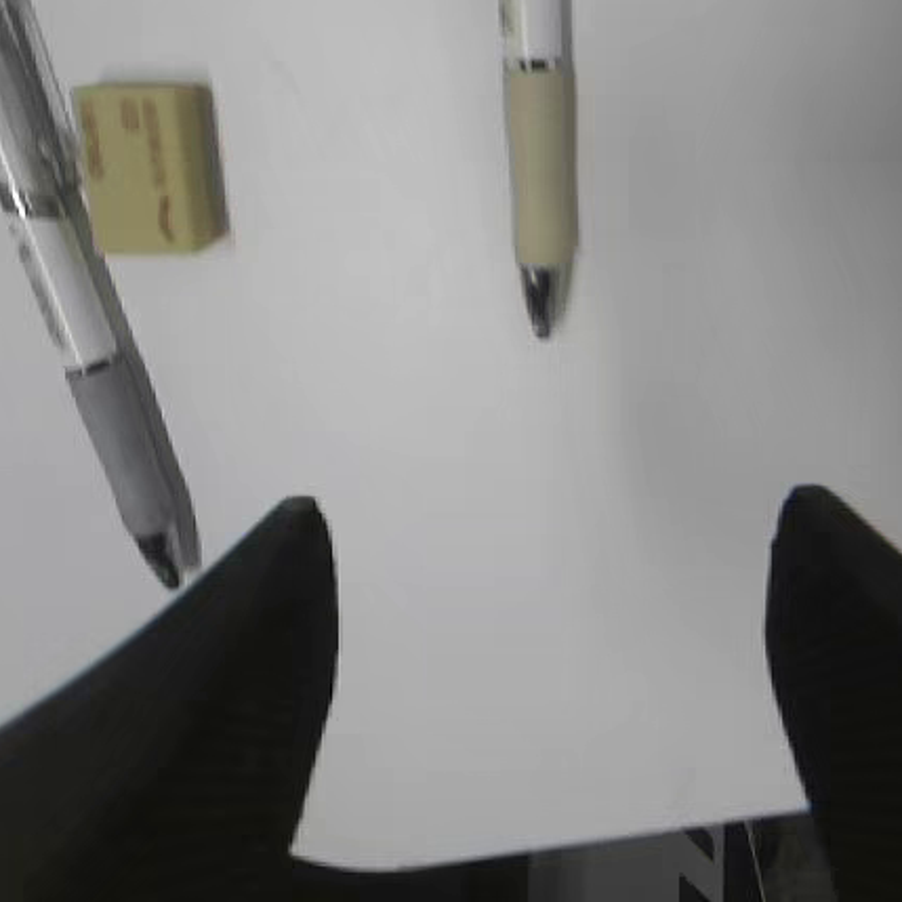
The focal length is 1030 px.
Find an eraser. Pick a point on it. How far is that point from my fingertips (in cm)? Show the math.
Where the fingertips would meet: pixel (556, 575), depth ≈ 12.1 cm
Eraser: pixel (148, 139), depth ≈ 19.5 cm
Forward = object depth - fingertip depth = 19.5 - 12.1 = 7.4 cm
Right of the fingertips ≈ -7.7 cm
Down from the fingertips ≈ -6.7 cm
Straight-line distance = sqrt(forward^2 + right^2 + down^2) = sqrt(7.4^2 + (-7.7)^2 + (-6.7)^2) = 12.6 cm
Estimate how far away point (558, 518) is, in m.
0.23
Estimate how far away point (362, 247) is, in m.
0.21
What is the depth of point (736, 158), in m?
0.20
